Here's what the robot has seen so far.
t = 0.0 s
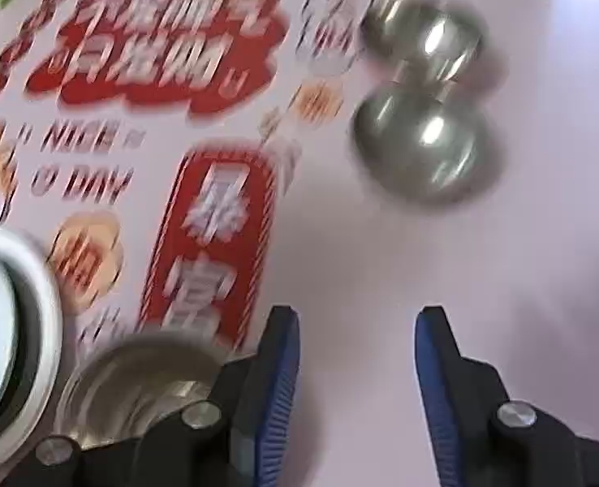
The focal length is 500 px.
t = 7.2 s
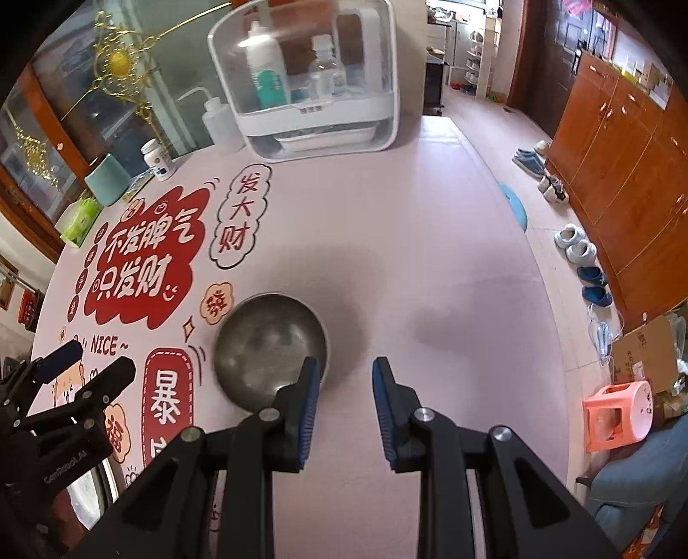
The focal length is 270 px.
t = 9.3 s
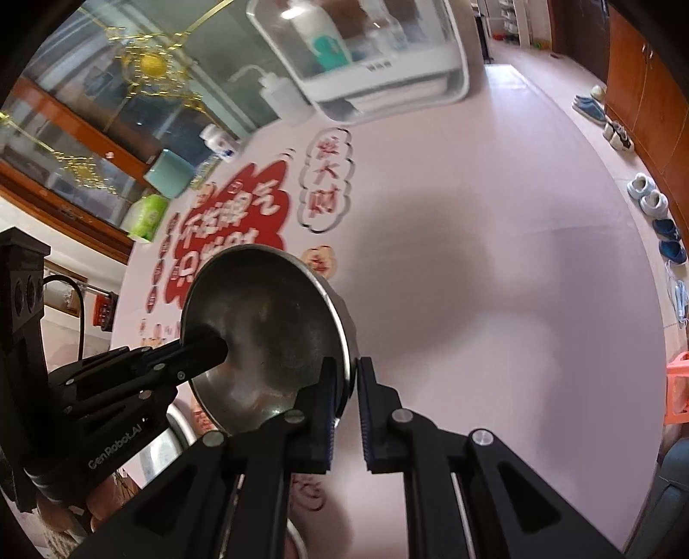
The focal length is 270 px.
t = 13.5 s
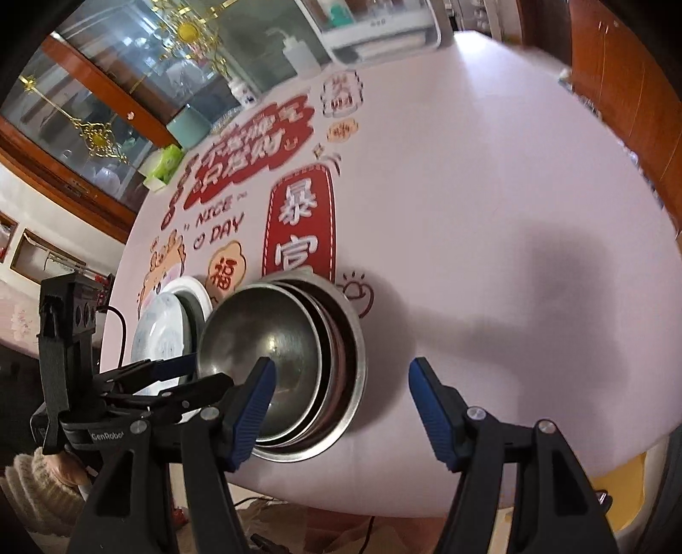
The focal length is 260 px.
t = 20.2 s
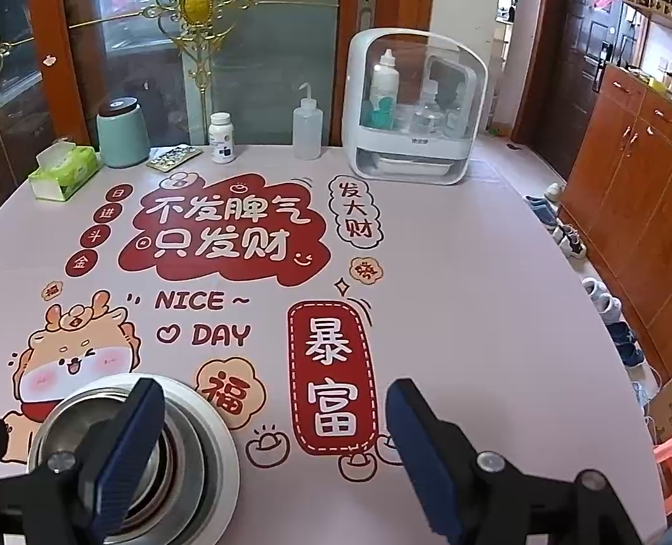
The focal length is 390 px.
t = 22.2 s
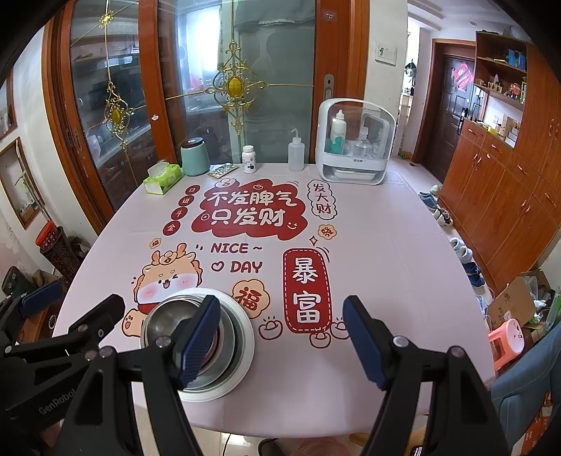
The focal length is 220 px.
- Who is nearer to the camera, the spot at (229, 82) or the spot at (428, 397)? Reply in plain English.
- I'd say the spot at (428, 397).
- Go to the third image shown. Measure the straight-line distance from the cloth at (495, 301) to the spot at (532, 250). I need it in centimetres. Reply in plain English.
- My estimate is 7.0 centimeters.
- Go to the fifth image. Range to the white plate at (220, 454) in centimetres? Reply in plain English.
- It's 32.7 centimeters away.
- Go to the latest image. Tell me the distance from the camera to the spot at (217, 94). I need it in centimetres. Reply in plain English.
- 65.8 centimeters, roughly.
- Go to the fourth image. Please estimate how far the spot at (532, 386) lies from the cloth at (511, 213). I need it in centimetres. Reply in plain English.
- Roughly 15.4 centimeters.
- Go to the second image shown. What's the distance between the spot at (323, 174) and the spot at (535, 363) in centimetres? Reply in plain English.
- roughly 39.0 centimeters
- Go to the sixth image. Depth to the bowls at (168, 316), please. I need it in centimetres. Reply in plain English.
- Looks like 29.3 centimeters.
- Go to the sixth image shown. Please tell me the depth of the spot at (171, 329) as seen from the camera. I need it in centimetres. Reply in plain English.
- Close to 28.3 centimeters.
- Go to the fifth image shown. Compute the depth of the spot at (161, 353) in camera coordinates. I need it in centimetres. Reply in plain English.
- The camera is 41.8 centimeters from the spot at (161, 353).
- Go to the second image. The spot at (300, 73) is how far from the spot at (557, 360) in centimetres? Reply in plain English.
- 51.3 centimeters or so.
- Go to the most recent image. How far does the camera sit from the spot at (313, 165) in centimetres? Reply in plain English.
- 83.4 centimeters or so.
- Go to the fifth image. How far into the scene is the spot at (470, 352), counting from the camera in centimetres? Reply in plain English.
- Close to 47.7 centimeters.
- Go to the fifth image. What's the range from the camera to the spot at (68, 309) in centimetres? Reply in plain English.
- About 44.0 centimeters.
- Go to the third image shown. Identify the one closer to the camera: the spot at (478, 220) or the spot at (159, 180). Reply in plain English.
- Closer: the spot at (478, 220)
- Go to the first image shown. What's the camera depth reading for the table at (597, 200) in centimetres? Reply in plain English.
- Its depth is about 39.0 centimeters.
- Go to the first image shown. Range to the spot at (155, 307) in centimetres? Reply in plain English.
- I'd say 38.4 centimeters.
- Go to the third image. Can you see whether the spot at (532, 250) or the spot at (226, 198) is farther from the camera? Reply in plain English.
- The spot at (226, 198) is farther.
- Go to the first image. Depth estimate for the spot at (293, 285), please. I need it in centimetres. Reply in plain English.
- It's 38.3 centimeters away.
